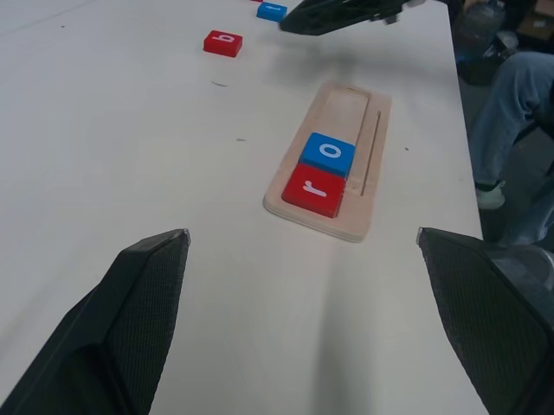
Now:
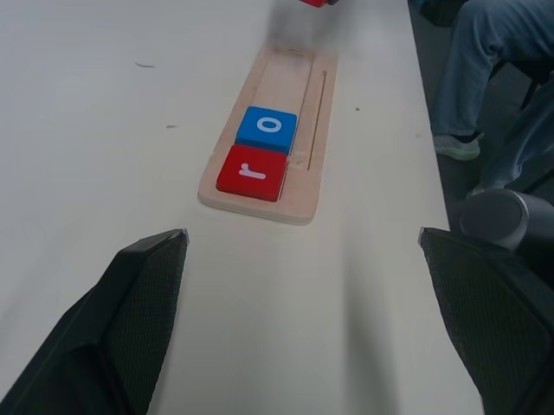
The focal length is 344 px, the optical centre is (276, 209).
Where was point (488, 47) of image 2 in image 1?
[525, 102]
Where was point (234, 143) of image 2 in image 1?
[298, 162]
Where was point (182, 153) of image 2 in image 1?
[252, 165]
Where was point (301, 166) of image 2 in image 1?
[356, 191]
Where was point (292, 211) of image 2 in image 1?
[346, 228]
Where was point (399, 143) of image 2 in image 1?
[443, 183]
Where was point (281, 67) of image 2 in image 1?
[341, 102]
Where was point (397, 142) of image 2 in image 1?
[441, 182]
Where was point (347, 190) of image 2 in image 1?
[394, 218]
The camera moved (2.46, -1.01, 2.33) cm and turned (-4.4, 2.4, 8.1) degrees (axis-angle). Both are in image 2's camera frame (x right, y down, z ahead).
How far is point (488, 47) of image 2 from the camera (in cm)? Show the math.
Same point in image 1: (525, 102)
Lens distortion: small
Without the rotation = (525, 102) rotated by (4.4, -2.4, -8.1) degrees = (492, 42)
Shift in y = 42 - 47 = -5 px, too small to triangulate
Depth ~ 90.8 cm
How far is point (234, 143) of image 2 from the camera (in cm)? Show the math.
Same point in image 1: (298, 162)
Lens distortion: small
Without the rotation = (298, 162) rotated by (4.4, -2.4, -8.1) degrees = (275, 133)
Shift in x = 275 - 234 = 41 px
Pixels from centre = 275 - 276 = -1 px
Depth = (focal length * move right - pixels from centre * move ahead) / shift = (344 * 2.46 - (-1) * 2.33) / 41 = (846.24 - (-2.33)) / 41 = 848.57 / 41 = 20.7 cm
